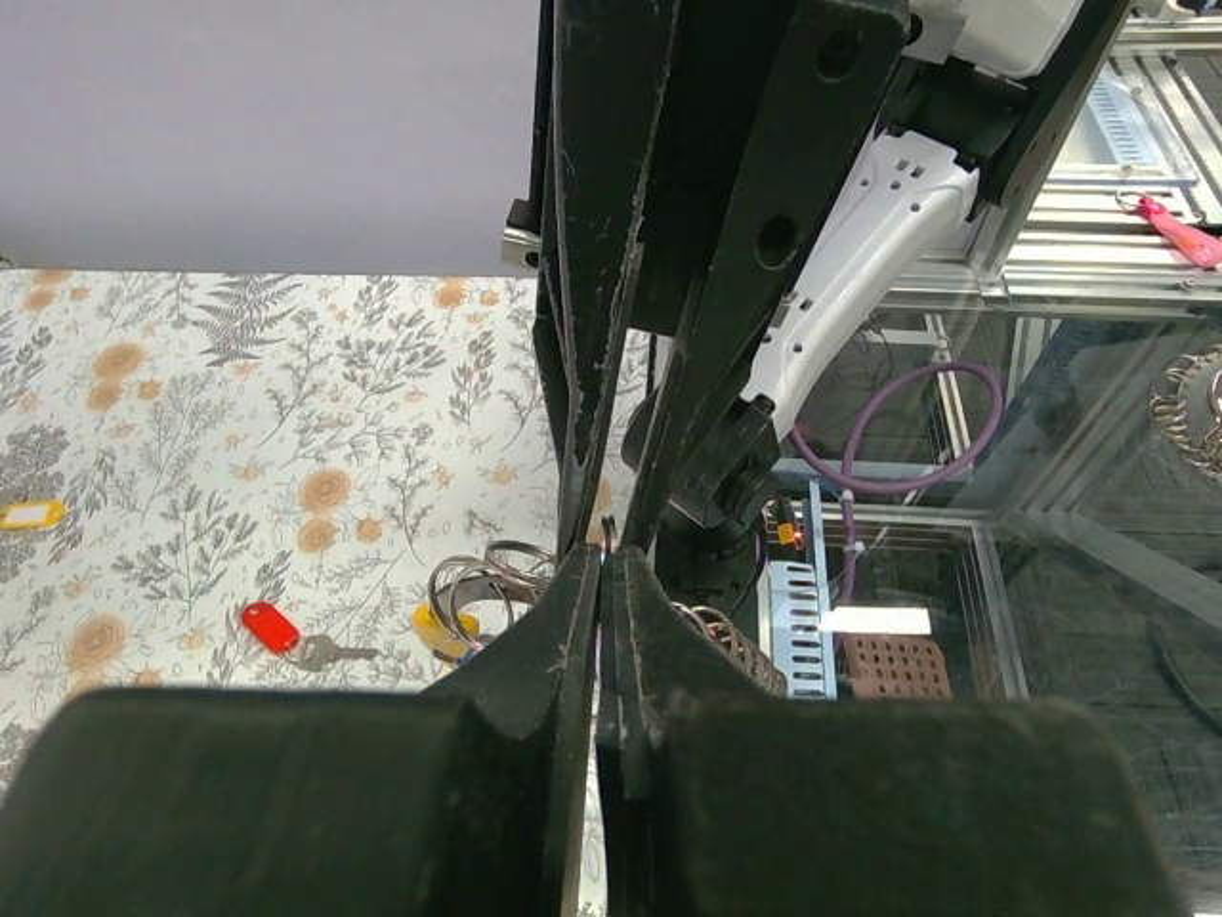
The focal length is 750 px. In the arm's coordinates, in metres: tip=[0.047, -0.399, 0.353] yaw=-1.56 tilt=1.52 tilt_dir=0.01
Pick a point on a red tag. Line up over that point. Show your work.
Red tag: pixel (270, 625)
Spot straight below the gripper: (620, 862)
Error right in the picture ≈ -0.237 m
Error up in the picture ≈ 0.144 m
Picture right, in the arm's axes = (cos(yaw), sin(yaw)) = (cos(-1.56), sin(-1.56)) = (0.011, -1.000)
Picture up, in the arm's axes = (-sin(yaw), cos(yaw)) = (1.000, 0.011)
Move = error right × picture right + error up × picture up = -0.237 × (0.011, -1.000) + 0.144 × (1.000, 0.011) = (0.141, 0.239) m
New position = tip + move = (0.047, -0.399) + (0.141, 0.239) = (0.188, -0.160) m
Length of the move = √(0.141² + 0.239²) = 0.277 m
Already lined up (within 0.02 m)? 0.277 ≥ 0.02, so no
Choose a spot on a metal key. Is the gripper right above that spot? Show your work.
Metal key: pixel (319, 650)
Spot straight below the gripper: (620, 862)
Error right in the picture ≈ -0.202 m
Error up in the picture ≈ 0.129 m
Picture right, in the arm's axes = (cos(yaw), sin(yaw)) = (cos(-1.56), sin(-1.56)) = (0.011, -1.000)
Picture up, in the arm's axes = (-sin(yaw), cos(yaw)) = (1.000, 0.011)
Move = error right × picture right + error up × picture up = -0.202 × (0.011, -1.000) + 0.129 × (1.000, 0.011) = (0.127, 0.203) m
New position = tip + move = (0.047, -0.399) + (0.127, 0.203) = (0.174, -0.196) m
Length of the move = √(0.127² + 0.203²) = 0.239 m
Lined up (within 0.02 m)? 0.239 ≥ 0.02, so no
